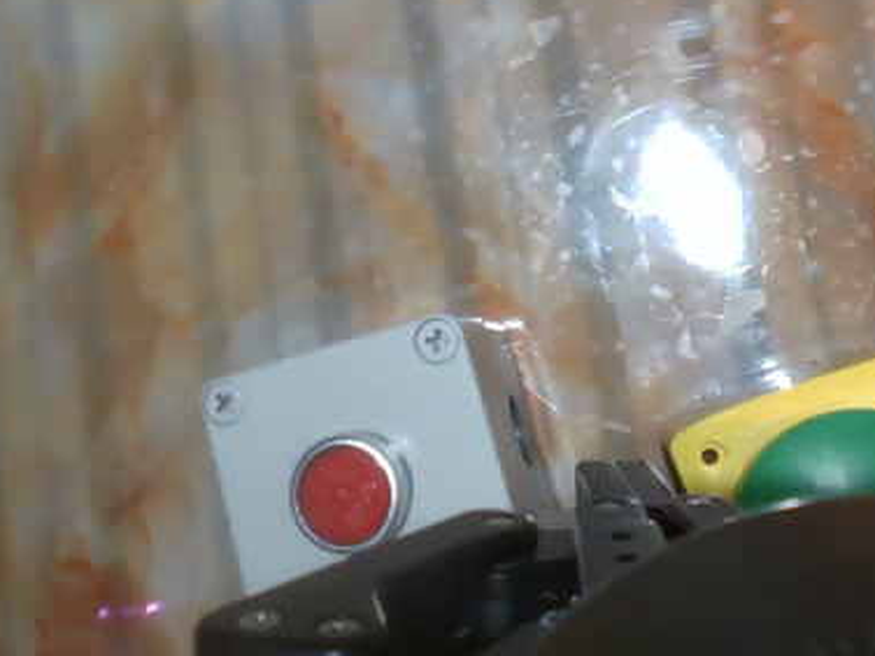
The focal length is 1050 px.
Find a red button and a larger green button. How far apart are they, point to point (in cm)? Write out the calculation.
Red button: pixel (345, 492), depth ≈ 25.6 cm
Larger green button: pixel (862, 450), depth ≈ 24.4 cm
Offset across the image ≈ 12.1 cm
Depth offset = 25.6 − 24.4 = 1.2 cm
Straight-line distance = √(offset across the image² + depth offset²) = √(12.1² + 1.2²) = 12.2 cm
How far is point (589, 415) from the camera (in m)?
0.342
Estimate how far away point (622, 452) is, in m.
0.339
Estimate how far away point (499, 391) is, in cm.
29.5
